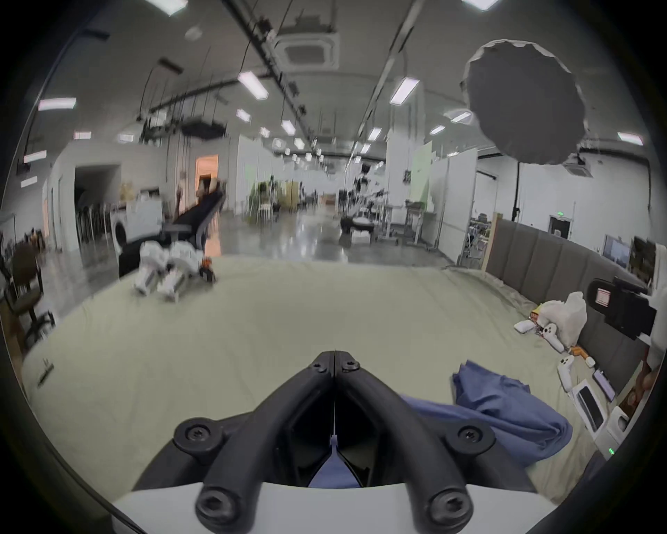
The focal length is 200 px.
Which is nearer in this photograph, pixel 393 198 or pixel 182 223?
pixel 182 223

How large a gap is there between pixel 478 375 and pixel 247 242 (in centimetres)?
345.5

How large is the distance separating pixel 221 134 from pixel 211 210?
239.48 inches

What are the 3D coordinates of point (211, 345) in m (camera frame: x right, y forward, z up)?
(-0.283, 0.376, -0.179)

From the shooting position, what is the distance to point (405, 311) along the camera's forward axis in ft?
1.938

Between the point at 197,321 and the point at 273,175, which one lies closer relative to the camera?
the point at 197,321

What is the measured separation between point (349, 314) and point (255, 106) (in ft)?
24.258

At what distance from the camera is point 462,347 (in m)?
0.425

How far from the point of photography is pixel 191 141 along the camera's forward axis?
474.5 centimetres

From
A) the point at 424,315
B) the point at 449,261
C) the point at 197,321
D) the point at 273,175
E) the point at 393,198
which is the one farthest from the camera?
the point at 273,175

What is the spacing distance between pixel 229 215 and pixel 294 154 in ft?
10.412

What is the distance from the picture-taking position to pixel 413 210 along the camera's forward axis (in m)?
3.509

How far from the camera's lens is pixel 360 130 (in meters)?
6.014

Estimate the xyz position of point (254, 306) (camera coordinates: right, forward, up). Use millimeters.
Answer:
(-239, 555, -117)

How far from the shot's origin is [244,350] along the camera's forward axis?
382 millimetres

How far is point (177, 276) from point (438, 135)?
25.317 feet

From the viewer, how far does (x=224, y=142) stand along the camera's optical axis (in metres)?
5.213

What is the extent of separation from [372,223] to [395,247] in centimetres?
79.2

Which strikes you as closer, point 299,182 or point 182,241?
point 182,241

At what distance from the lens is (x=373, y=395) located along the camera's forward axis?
0.218 ft

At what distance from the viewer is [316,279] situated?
2.533 ft

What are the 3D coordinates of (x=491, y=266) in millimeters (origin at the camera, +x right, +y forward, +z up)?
(944, 941, 5)

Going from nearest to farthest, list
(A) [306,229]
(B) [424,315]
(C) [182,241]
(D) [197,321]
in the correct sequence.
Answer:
(D) [197,321] → (B) [424,315] → (C) [182,241] → (A) [306,229]
